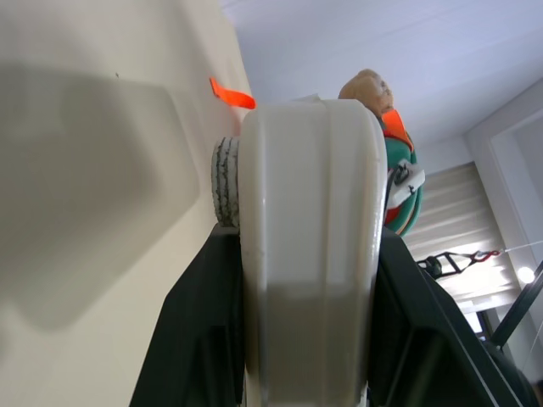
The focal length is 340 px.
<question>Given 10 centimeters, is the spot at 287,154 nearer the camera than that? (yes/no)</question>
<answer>Yes</answer>
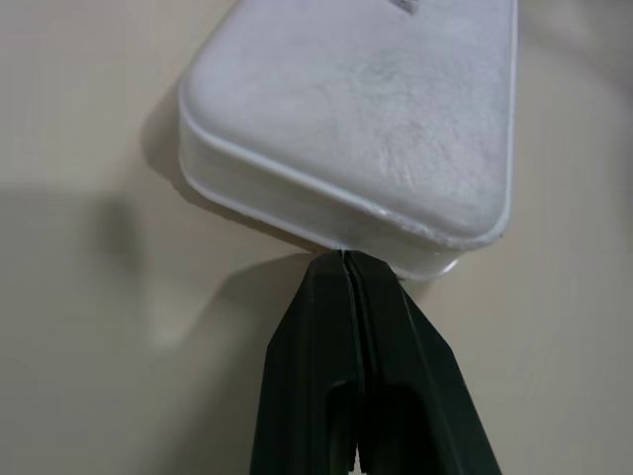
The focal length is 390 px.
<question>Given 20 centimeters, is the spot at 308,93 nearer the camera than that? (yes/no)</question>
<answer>Yes</answer>
